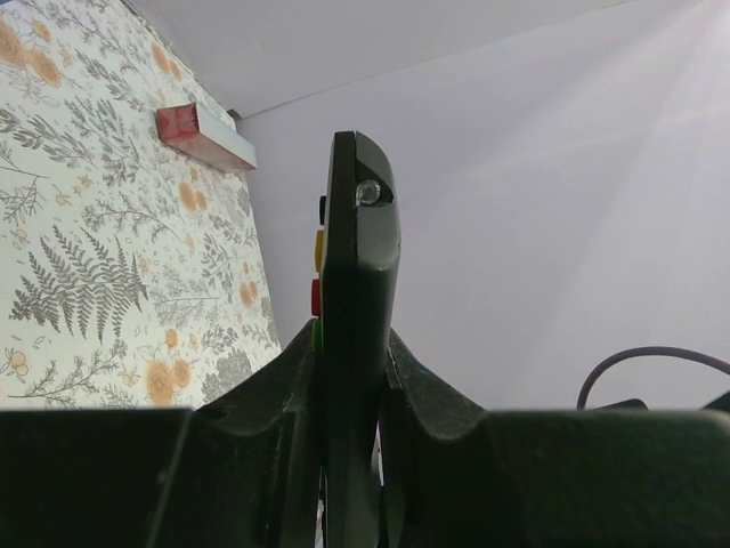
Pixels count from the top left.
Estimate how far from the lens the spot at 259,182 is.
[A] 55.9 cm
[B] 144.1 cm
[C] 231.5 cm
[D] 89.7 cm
D
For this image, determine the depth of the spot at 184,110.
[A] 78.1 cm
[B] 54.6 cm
B
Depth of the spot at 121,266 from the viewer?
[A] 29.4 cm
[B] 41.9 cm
B
